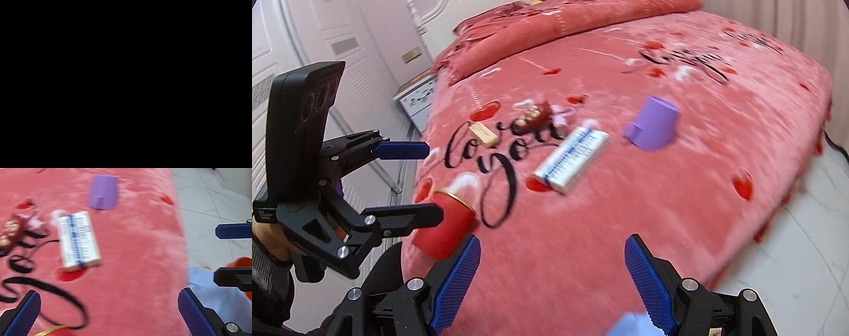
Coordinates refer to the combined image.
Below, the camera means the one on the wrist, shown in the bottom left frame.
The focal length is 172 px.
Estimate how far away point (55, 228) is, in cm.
33.1
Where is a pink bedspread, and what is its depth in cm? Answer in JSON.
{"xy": [123, 255], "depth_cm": 29.4}
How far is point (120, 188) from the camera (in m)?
0.42
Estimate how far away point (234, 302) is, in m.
0.23
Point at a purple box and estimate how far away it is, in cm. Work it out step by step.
Position in the image: (103, 192)
Edges: (89, 191), (118, 194)
Size in the image = √((118 − 89)² + (194 − 191)²) = 29 px
True size ≈ 6.3 cm
Depth = focal length × true size / size in the image = 172 × 6.3 / 29 = 37.4 cm
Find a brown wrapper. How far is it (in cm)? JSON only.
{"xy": [13, 230], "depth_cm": 28.8}
